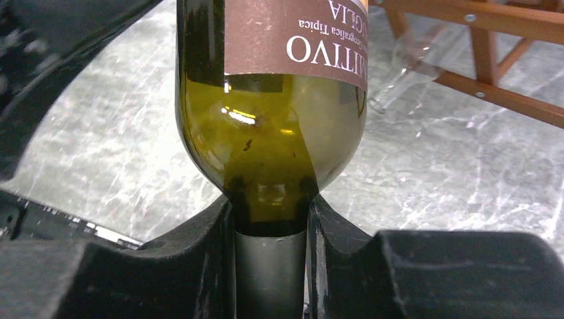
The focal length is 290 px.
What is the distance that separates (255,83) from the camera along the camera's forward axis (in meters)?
0.08

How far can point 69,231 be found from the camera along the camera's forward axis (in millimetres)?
400

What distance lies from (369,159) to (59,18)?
1.171 feet

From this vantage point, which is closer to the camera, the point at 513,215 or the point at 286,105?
the point at 286,105

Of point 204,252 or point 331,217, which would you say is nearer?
point 204,252

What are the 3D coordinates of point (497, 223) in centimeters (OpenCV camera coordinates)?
(29.9, 9.3, 40.7)

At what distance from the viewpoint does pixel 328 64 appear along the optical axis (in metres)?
0.09

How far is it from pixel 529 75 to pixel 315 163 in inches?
18.53

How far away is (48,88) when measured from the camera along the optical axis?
0.427 ft

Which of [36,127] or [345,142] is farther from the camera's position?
[36,127]

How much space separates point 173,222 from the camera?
402 mm

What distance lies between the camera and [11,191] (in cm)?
40.0

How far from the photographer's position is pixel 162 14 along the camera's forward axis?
39.9 cm

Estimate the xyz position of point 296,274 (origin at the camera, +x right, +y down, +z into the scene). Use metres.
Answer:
(0.004, 0.045, 0.112)

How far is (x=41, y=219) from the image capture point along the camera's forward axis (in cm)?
40.0

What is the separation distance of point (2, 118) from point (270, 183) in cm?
11.6

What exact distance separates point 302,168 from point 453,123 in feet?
1.28

